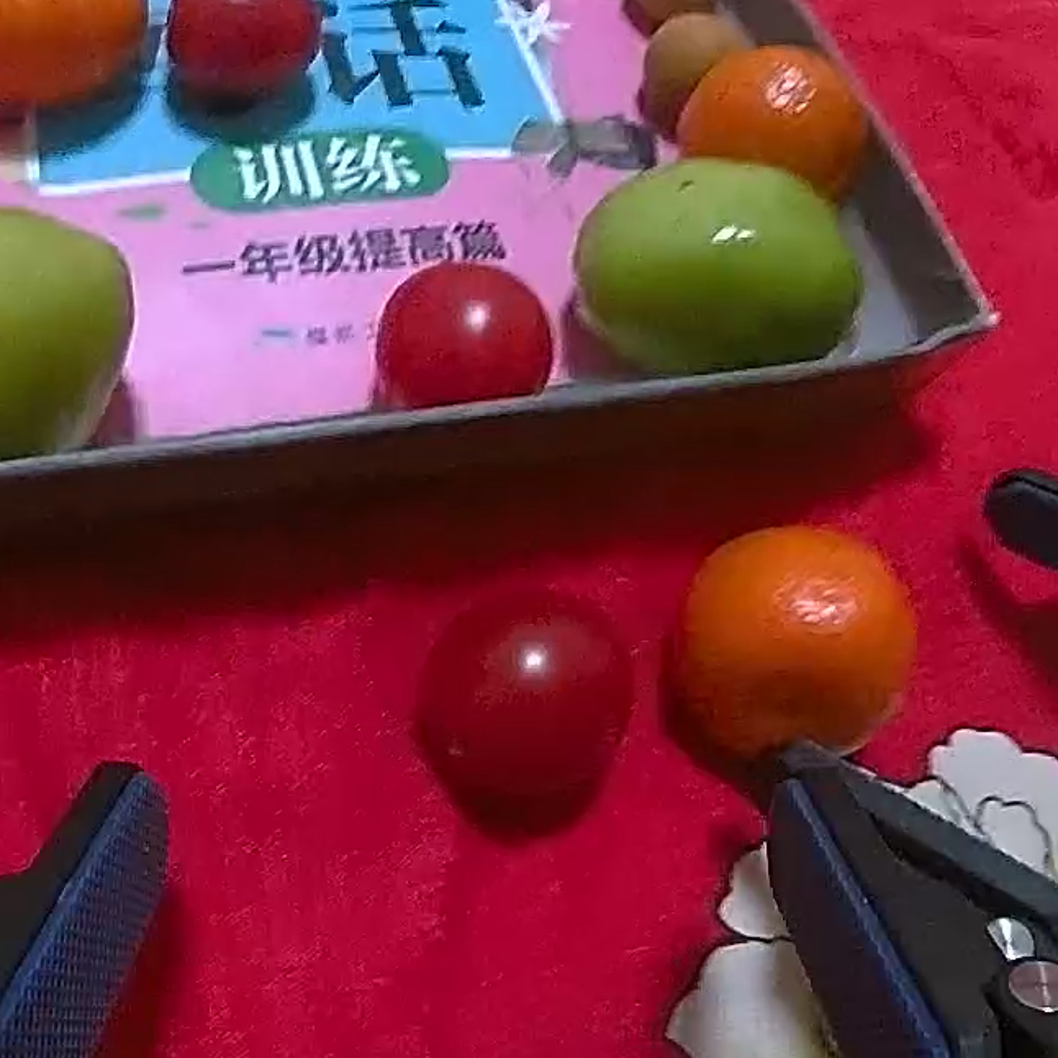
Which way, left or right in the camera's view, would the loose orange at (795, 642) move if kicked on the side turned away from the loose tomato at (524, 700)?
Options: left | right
left
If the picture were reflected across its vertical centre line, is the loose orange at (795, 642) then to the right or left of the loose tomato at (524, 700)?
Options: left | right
left
